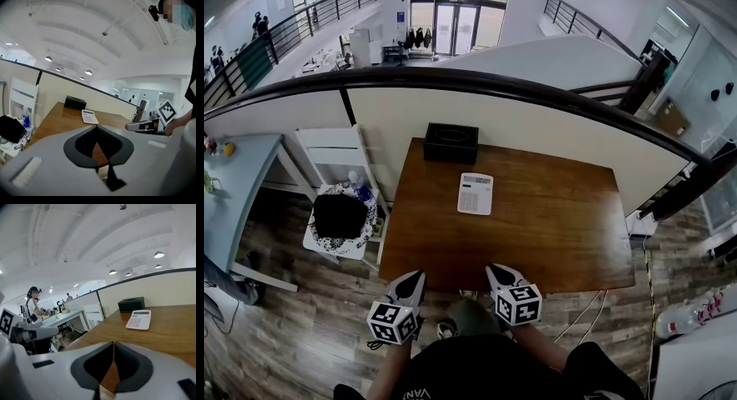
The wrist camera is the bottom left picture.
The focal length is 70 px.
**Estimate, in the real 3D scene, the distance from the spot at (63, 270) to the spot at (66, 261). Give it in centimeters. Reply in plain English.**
Taking depth into account, the spot at (63, 270) and the spot at (66, 261) are 67.9 centimeters apart.

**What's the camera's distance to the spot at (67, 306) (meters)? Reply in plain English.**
Along the camera's viewing axis, the spot at (67, 306) is 2.018 meters out.

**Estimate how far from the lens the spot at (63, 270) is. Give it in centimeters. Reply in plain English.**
The estimated depth of the spot at (63, 270) from the camera is 366.3 centimeters.

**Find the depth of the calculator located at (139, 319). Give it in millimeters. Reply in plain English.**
From where the picture was taken, the calculator located at (139, 319) is about 310 millimeters away.

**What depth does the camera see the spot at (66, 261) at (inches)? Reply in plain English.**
The spot at (66, 261) sits 123.8 inches from the camera.

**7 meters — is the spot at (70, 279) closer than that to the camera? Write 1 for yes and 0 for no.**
1

